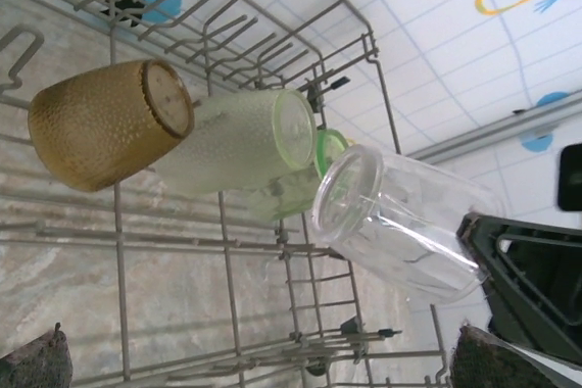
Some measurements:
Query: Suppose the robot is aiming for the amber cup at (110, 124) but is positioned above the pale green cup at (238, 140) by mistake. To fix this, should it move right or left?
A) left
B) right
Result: A
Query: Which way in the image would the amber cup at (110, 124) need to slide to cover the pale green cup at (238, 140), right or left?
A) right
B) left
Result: A
